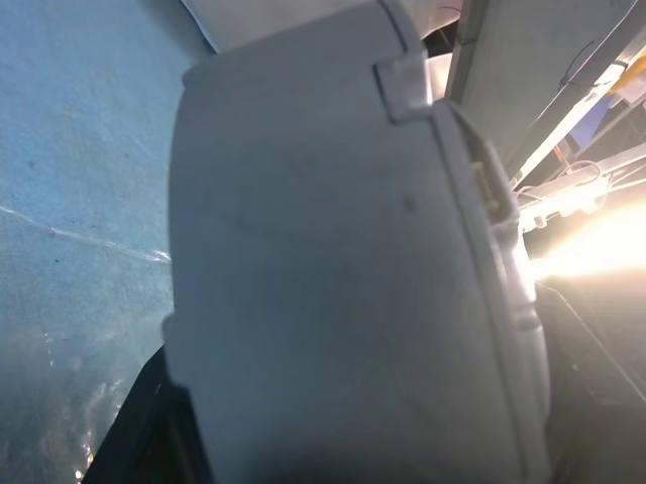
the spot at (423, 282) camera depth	5.5 cm
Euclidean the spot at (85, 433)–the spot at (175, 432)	8.4 cm
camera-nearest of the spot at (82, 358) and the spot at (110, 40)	The spot at (82, 358)
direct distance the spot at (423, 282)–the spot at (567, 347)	3.4 cm
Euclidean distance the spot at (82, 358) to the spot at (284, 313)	11.4 cm
